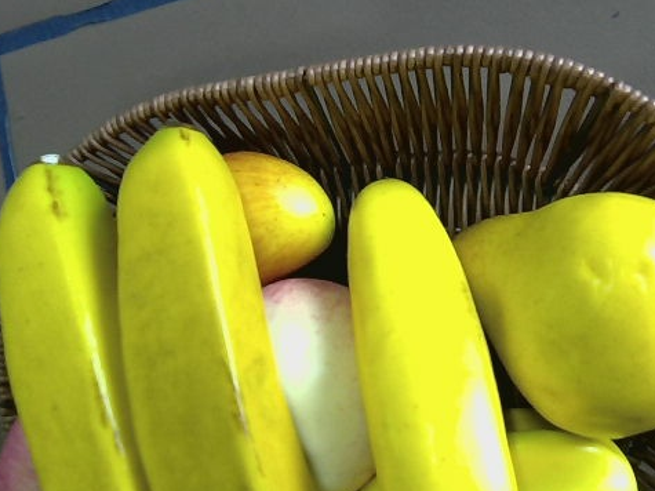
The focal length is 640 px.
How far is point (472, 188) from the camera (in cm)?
25.6
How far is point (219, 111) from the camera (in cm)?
25.1
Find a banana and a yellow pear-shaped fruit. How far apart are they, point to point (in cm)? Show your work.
Banana: pixel (446, 476), depth ≈ 16.5 cm
Yellow pear-shaped fruit: pixel (596, 286), depth ≈ 18.1 cm
Gap in the image plane ≈ 6.5 cm
Depth gap = 18.1 - 16.5 = 1.6 cm
Straight-line distance = √(gap in the image plane² + depth gap²) = √(6.5² + 1.6²) = 6.7 cm
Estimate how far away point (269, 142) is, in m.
0.26
